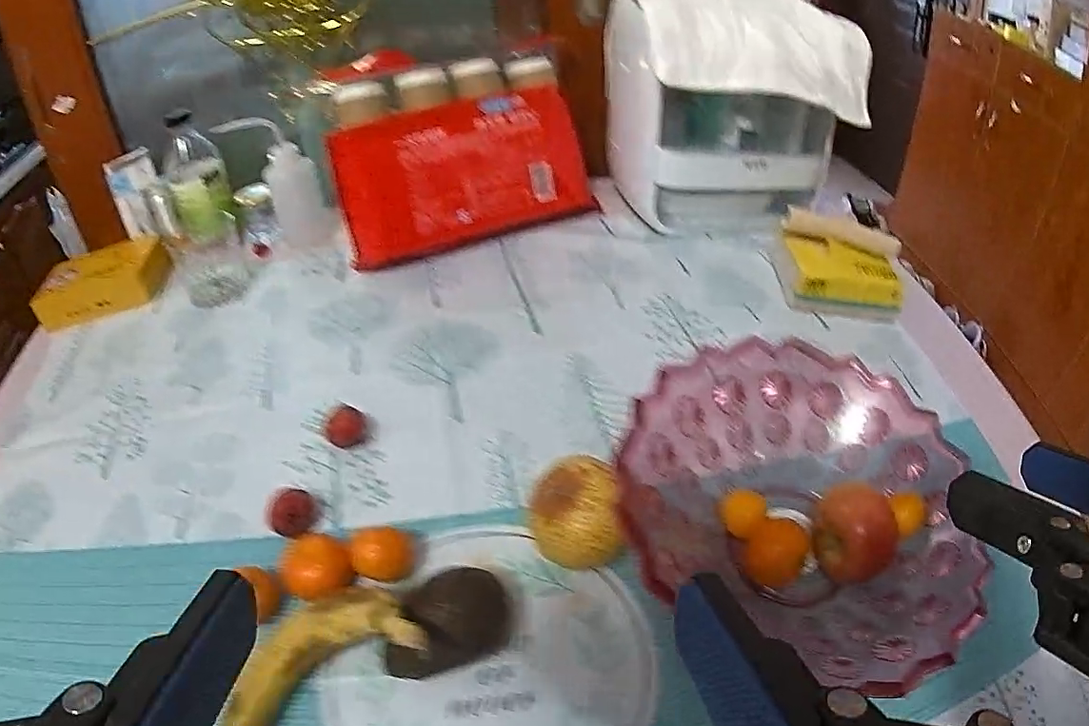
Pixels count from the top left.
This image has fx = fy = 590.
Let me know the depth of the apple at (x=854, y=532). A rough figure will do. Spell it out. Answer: Thirty centimetres
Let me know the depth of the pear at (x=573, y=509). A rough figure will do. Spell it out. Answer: Thirty-four centimetres
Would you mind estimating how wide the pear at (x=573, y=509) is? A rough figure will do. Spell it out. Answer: Six centimetres
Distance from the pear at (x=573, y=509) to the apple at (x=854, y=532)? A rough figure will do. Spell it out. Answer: Eighteen centimetres
